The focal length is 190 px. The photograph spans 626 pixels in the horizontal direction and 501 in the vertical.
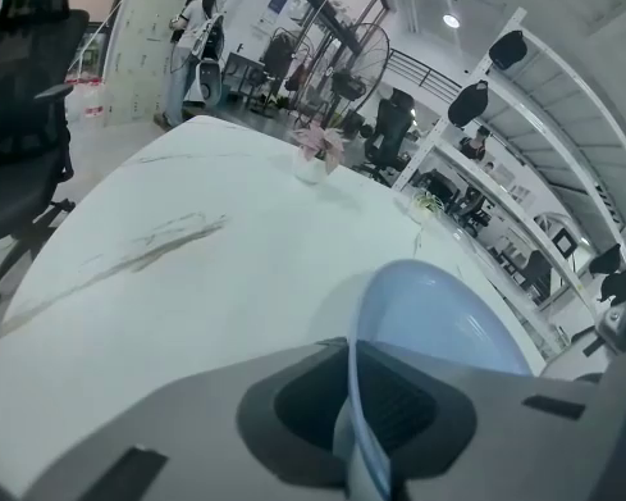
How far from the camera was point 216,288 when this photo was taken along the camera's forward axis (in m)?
0.121

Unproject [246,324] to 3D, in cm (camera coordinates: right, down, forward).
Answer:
(-4.1, 4.4, 11.2)

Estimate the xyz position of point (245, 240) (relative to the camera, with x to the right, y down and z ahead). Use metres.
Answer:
(-0.057, -0.008, 0.161)

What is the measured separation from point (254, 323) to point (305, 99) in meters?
3.895

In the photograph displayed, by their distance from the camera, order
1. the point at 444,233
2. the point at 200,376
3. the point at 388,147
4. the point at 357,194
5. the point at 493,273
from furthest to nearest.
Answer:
the point at 388,147 > the point at 493,273 > the point at 444,233 > the point at 357,194 > the point at 200,376

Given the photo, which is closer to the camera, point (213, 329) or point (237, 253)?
point (213, 329)

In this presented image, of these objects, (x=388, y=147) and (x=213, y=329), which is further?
(x=388, y=147)

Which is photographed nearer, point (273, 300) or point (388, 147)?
point (273, 300)

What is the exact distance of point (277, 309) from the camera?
128 millimetres

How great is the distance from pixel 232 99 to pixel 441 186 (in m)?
3.361

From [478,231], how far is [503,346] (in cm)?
437.1

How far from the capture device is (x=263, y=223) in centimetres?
18.5

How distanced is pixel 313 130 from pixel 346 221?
14.0 centimetres

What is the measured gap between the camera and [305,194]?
0.268 m

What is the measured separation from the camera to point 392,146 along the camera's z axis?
1.836 meters

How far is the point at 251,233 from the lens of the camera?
16.9cm

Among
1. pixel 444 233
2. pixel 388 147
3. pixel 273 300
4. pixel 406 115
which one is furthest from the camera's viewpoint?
pixel 388 147

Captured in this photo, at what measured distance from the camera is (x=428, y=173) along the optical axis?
172.8 cm

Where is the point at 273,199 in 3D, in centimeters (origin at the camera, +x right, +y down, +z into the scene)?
(-4.7, -6.0, 22.4)

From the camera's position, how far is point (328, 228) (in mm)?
227

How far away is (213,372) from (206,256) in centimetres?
7.7

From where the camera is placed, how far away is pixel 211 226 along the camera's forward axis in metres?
0.156

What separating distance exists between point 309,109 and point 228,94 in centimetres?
134.8
